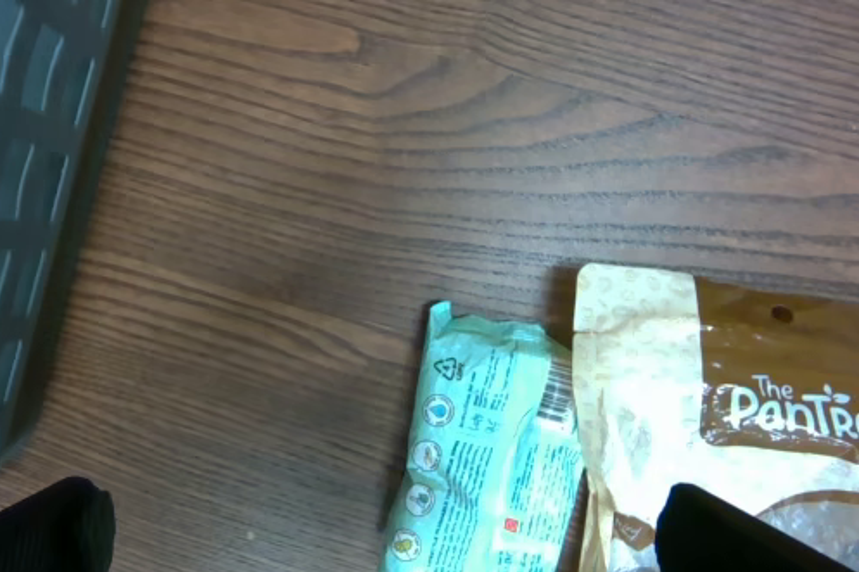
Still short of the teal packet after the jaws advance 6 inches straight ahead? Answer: no
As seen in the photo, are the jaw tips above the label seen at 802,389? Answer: No.
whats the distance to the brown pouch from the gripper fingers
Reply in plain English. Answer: It measures 6.6 inches.
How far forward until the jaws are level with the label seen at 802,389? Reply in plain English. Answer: 3.7 inches ahead.
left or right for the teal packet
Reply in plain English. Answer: From what I can see, right.
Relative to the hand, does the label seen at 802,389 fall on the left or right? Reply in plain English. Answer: Right, that's it.
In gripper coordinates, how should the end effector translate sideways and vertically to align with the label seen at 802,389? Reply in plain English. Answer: Shift 5.9 inches to the right and 1.5 inches down.
